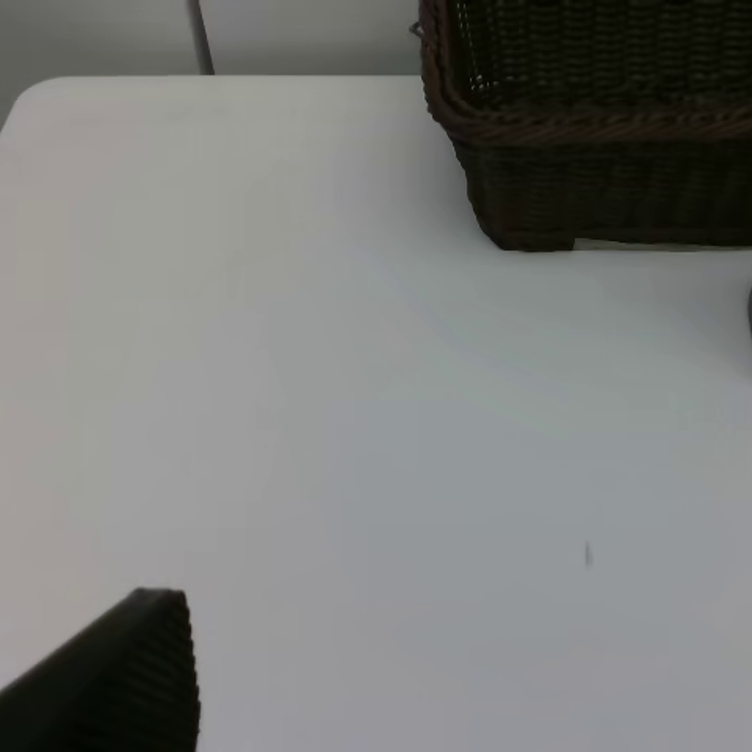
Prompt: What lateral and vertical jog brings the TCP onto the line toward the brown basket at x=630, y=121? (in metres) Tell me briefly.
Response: Adjust 0.072 m to the right and 0.012 m up.

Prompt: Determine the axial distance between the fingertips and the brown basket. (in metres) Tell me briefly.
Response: Around 0.366 m to go.

